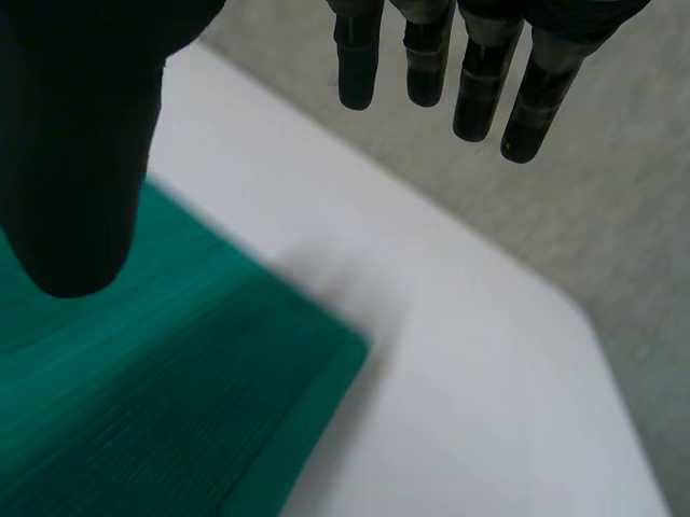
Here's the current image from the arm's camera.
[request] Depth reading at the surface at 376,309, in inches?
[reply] approximately 12.5 inches
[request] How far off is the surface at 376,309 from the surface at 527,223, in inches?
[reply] approximately 12.9 inches
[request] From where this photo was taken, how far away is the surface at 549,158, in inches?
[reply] approximately 20.2 inches
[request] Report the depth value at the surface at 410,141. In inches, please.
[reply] approximately 21.9 inches
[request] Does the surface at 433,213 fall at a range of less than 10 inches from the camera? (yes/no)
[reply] no
